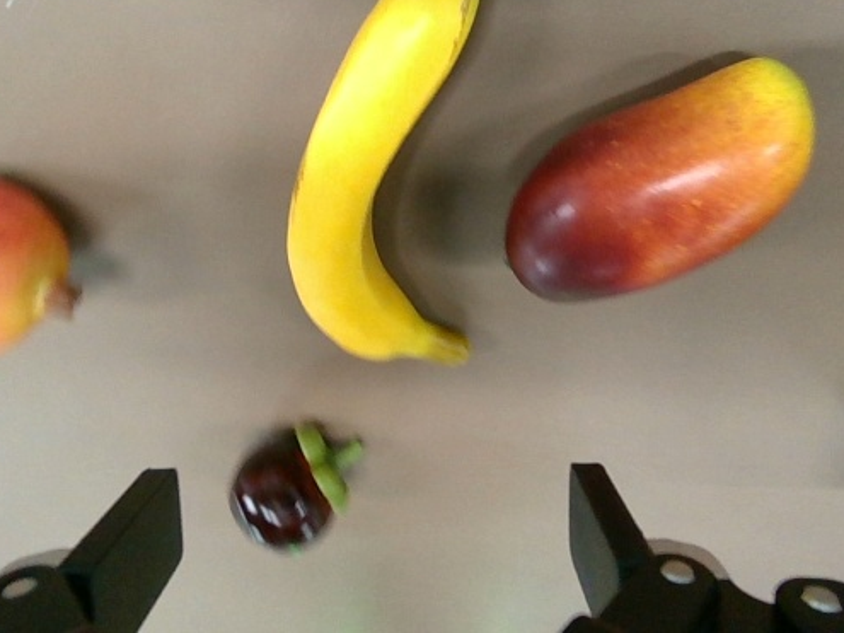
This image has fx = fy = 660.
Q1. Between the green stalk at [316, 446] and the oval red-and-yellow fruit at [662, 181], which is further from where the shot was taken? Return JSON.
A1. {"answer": "green stalk"}

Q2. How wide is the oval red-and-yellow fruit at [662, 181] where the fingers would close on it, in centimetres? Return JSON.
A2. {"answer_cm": 6.3}

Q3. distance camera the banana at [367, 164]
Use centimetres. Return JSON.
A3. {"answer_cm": 24.8}

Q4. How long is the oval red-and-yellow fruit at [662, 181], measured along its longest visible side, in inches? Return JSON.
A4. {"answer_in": 4.5}

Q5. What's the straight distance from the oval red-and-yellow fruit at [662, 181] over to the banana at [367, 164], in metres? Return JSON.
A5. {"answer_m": 0.105}

